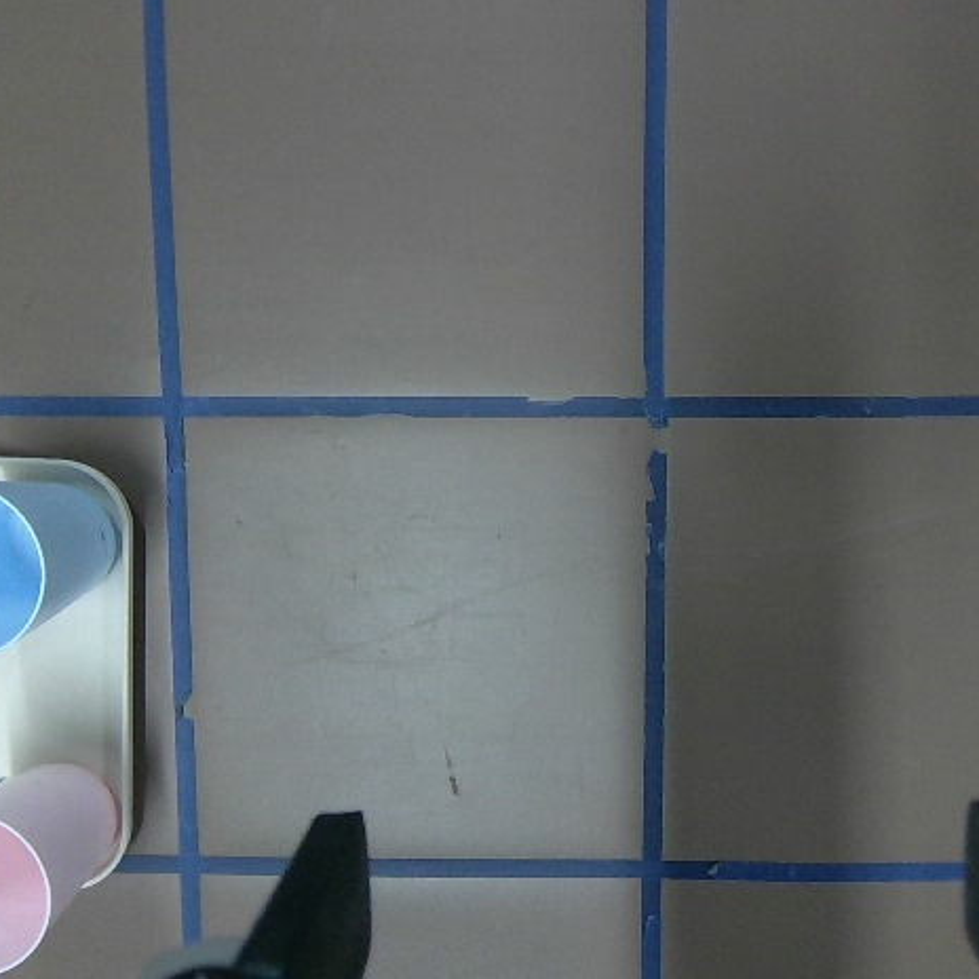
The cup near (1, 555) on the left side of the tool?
yes
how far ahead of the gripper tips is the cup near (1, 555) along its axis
0.299 m
